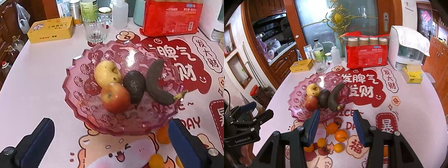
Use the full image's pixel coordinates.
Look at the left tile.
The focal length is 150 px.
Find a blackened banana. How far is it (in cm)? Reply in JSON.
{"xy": [156, 84], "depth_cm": 33.3}
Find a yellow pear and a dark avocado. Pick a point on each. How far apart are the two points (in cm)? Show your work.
Yellow pear: pixel (106, 73), depth ≈ 35.0 cm
Dark avocado: pixel (134, 85), depth ≈ 34.4 cm
Offset across the image ≈ 7.0 cm
Depth offset = 35.0 - 34.4 = 0.6 cm
Total distance = √(offset across the image² + depth offset²) = √(7.0² + 0.6²) = 7.0 cm
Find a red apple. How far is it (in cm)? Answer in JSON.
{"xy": [115, 97], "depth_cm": 31.0}
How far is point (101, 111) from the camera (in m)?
0.335
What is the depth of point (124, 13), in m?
0.554
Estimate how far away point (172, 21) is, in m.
0.510
